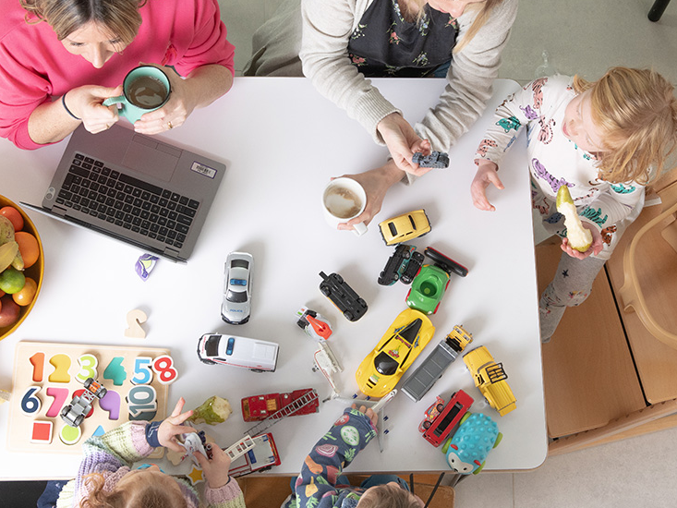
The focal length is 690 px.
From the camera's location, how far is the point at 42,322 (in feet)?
4.51

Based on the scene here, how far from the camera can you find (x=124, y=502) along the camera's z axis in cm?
127

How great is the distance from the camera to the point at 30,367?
4.43ft

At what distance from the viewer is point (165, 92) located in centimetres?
128

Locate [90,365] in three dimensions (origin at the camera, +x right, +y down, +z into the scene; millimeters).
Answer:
(-508, 228, 1359)

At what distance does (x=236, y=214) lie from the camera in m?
1.49

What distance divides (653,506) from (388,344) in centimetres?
144

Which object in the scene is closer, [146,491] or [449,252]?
[146,491]

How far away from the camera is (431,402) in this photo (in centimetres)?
146

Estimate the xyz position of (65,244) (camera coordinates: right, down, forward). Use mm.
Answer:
(-584, -21, 1414)

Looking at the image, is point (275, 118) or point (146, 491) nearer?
point (146, 491)

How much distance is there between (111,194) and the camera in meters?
1.43

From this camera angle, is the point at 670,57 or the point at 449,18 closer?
the point at 449,18

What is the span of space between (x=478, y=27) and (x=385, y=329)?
64cm

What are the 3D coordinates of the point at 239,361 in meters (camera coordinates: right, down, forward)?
(-0.20, 0.22, 1.37)

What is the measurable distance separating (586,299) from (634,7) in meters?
1.38

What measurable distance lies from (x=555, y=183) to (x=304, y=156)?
655 millimetres

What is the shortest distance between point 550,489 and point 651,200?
42.0 inches

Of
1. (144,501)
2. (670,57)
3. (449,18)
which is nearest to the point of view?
(144,501)

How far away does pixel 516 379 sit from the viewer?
1.49 meters

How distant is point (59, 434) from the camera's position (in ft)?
4.37

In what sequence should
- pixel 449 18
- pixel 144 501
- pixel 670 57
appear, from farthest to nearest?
pixel 670 57, pixel 449 18, pixel 144 501

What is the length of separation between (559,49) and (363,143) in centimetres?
139
